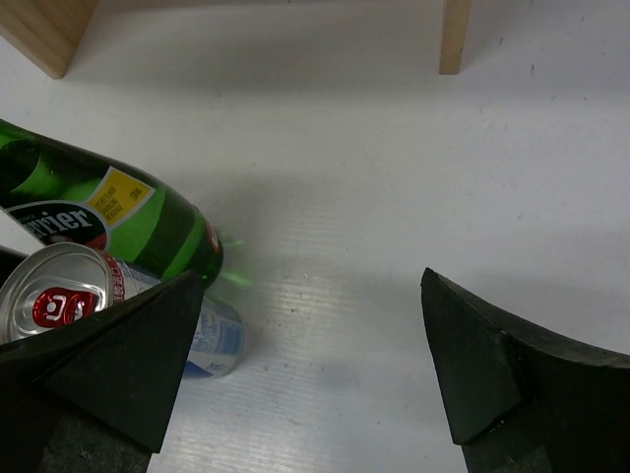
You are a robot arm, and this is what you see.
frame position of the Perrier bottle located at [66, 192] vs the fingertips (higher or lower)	higher
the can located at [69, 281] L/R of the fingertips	left
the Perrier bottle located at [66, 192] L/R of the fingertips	left
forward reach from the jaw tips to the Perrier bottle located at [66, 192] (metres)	0.038
